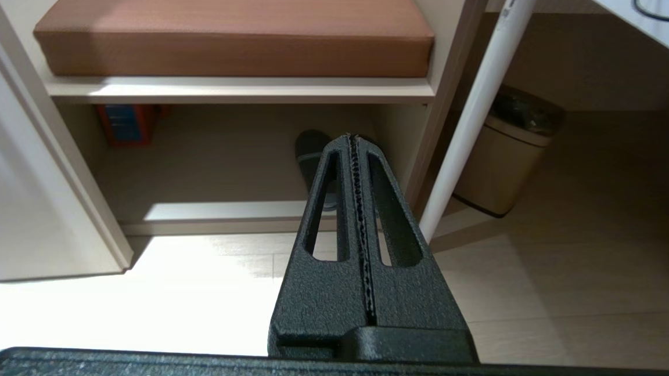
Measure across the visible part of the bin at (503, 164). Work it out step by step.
True size: about 32.4 cm
Endpoints: (482, 211), (535, 96)
Apparent size = sqrt((535 - 482)^2 + (211 - 96)^2) = 127 px
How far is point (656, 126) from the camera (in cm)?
131.5
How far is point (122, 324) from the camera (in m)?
0.782
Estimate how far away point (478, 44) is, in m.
0.662
